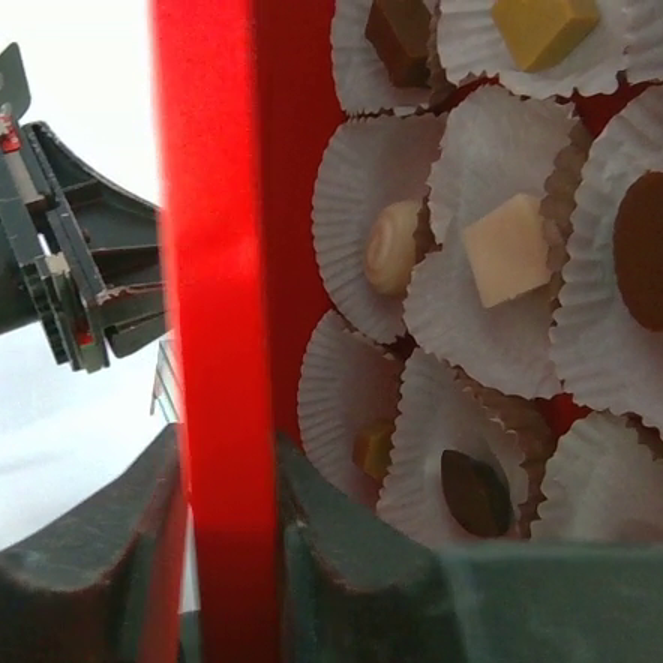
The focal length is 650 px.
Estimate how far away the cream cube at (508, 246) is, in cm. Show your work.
Real size ~ 2.9 cm
Edges: (497, 208), (523, 293)
Size in pixels = sqrt((523 - 497)**2 + (293 - 208)**2) = 89 px
Depth = focal length * real size / size in pixels = 650 * 2.9 / 89 = 21.2 cm
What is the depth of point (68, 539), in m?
0.08
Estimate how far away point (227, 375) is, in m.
0.09
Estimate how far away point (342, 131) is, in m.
0.28
